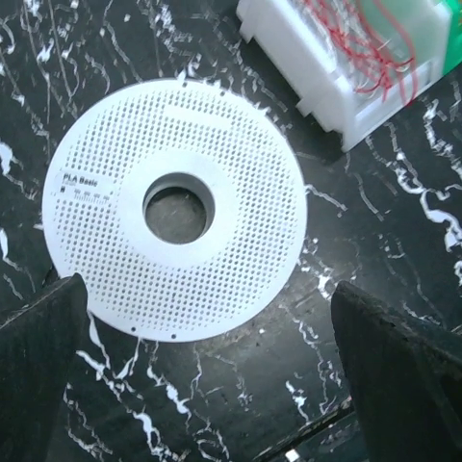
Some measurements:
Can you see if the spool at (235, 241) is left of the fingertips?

no

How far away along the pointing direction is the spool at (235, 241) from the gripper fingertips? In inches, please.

4.6 in or so.

